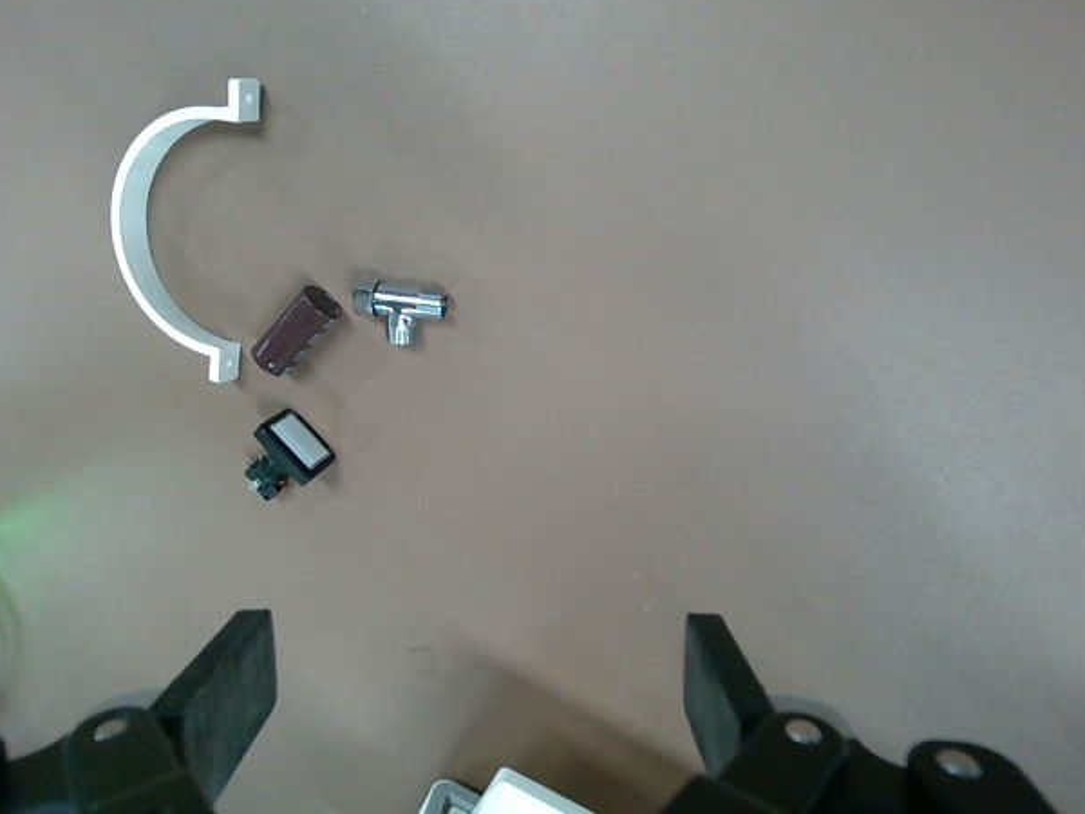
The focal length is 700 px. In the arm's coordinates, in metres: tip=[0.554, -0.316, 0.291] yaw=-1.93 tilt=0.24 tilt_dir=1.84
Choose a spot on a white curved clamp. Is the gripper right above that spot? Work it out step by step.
White curved clamp: pixel (143, 254)
Spot straight below the gripper: (595, 381)
Offset right in the image ≈ -0.315 m
Offset up in the image ≈ 0.085 m
Image right, in the arm's axes = (cos(yaw), sin(yaw)) = (cos(-1.93), sin(-1.93)) = (-0.352, -0.936)
Image up, in the arm's axes = (-sin(yaw), cos(yaw)) = (0.936, -0.352)
Move = offset right × image right + offset up × image up = -0.315 × (-0.352, -0.936) + 0.085 × (0.936, -0.352) = (0.190, 0.265) m
New position = tip + move = (0.554, -0.316) + (0.190, 0.265) = (0.744, -0.051) m
Length of the move = √(0.190² + 0.265²) = 0.326 m
Lined up (within 0.02 m)? 0.326 ≥ 0.02, so no
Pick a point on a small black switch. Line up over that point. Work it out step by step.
Small black switch: pixel (292, 449)
Spot straight below the gripper: (595, 381)
Offset right in the image ≈ -0.203 m
Offset up in the image ≈ -0.046 m
Image right, in the arm's axes = (cos(yaw), sin(yaw)) = (cos(-1.93), sin(-1.93)) = (-0.352, -0.936)
Image up, in the arm's axes = (-sin(yaw), cos(yaw)) = (0.936, -0.352)
Move = offset right × image right + offset up × image up = -0.203 × (-0.352, -0.936) + (-0.046) × (0.936, -0.352) = (0.028, 0.206) m
New position = tip + move = (0.554, -0.316) + (0.028, 0.206) = (0.582, -0.110) m
Length of the move = √(0.028² + 0.206²) = 0.208 m
Lined up to begin with (within 0.02 m)? 0.208 ≥ 0.02, so no
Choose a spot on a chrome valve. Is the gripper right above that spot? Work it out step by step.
Chrome valve: pixel (405, 308)
Spot straight below the gripper: (595, 381)
Offset right in the image ≈ -0.119 m
Offset up in the image ≈ 0.048 m
Image right, in the arm's axes = (cos(yaw), sin(yaw)) = (cos(-1.93), sin(-1.93)) = (-0.352, -0.936)
Image up, in the arm's axes = (-sin(yaw), cos(yaw)) = (0.936, -0.352)
Move = offset right × image right + offset up × image up = -0.119 × (-0.352, -0.936) + 0.048 × (0.936, -0.352) = (0.087, 0.094) m
New position = tip + move = (0.554, -0.316) + (0.087, 0.094) = (0.641, -0.222) m
Length of the move = √(0.087² + 0.094²) = 0.128 m
Lined up (within 0.02 m)? 0.128 ≥ 0.02, so no
